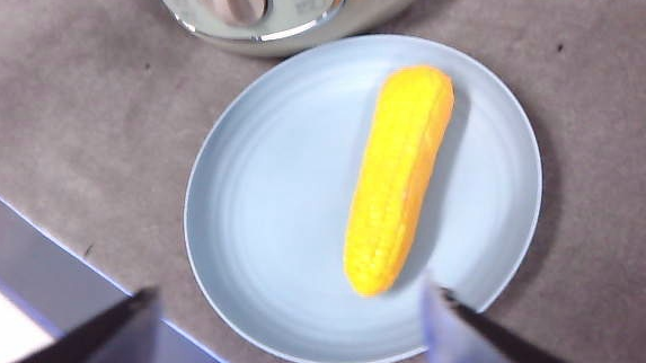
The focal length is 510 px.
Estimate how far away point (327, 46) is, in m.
0.325
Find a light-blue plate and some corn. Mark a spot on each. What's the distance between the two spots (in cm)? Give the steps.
Light-blue plate: pixel (274, 177), depth ~ 32.5 cm
Corn: pixel (414, 107), depth ~ 26.9 cm
Difference across the image ~ 8.4 cm
Depth difference = 32.5 - 26.9 = 5.6 cm
Distance = sqrt(difference across the image**2 + depth difference**2) = sqrt(8.4**2 + 5.6**2) = 10.1 cm
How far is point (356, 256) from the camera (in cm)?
25.2
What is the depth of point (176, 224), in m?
0.342
